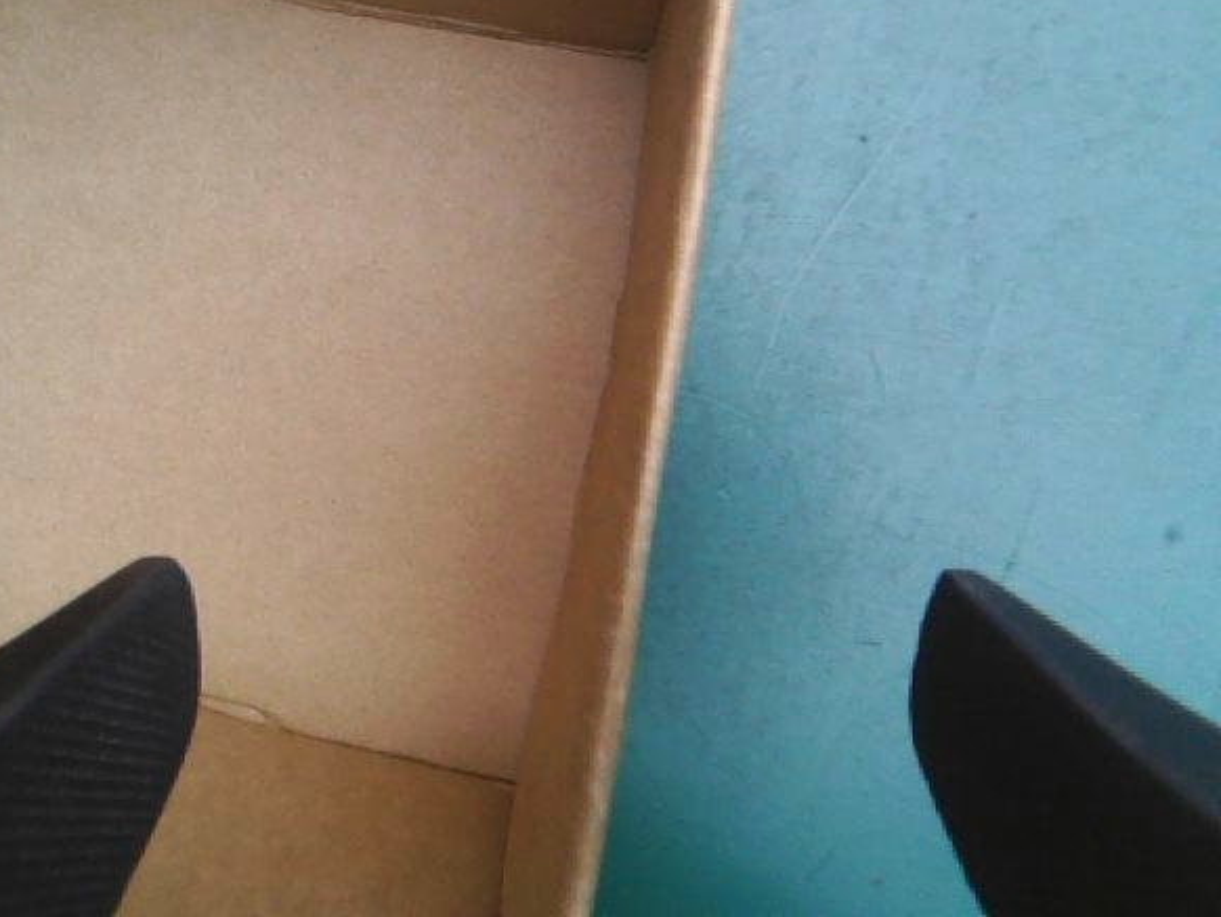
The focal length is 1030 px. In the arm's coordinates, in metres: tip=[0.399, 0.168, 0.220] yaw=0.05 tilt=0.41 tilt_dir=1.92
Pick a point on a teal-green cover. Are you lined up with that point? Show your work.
Teal-green cover: pixel (953, 361)
Where the gripper would land: (617, 512)
Error right in the picture ≈ 0.079 m
Error up in the picture ≈ 0.039 m
Picture right, in the arm's axes = (cos(yaw), sin(yaw)) = (cos(0.05), sin(0.05)) = (0.999, 0.050)
Picture up, in the arm's axes = (-sin(yaw), cos(yaw)) = (-0.050, 0.999)
Move = error right · picture right + error up · picture up = 0.079 · (0.999, 0.050) + 0.039 · (-0.050, 0.999) = (0.077, 0.043) m
Target = tip + move = (0.399, 0.168) + (0.077, 0.043) = (0.476, 0.211) m
Distance to move = √(0.077² + 0.043²) = 0.088 m
Lined up (within 0.02 m)? 0.088 ≥ 0.02, so no
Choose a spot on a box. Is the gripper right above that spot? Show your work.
Box: pixel (290, 223)
Where the gripper would land: (617, 512)
Error right in the picture ≈ -0.083 m
Error up in the picture ≈ 0.070 m
Picture right, in the arm's axes = (cos(yaw), sin(yaw)) = (cos(0.05), sin(0.05)) = (0.999, 0.050)
Picture up, in the arm's axes = (-sin(yaw), cos(yaw)) = (-0.050, 0.999)
Move = error right · picture right + error up · picture up = -0.083 · (0.999, 0.050) + 0.070 · (-0.050, 0.999) = (-0.086, 0.066) m
Target = tip + move = (0.399, 0.168) + (-0.086, 0.066) = (0.313, 0.234) m
Distance to move = √((-0.086)² + 0.066²) = 0.108 m
Lined up (within 0.02 m)? 0.108 ≥ 0.02, so no
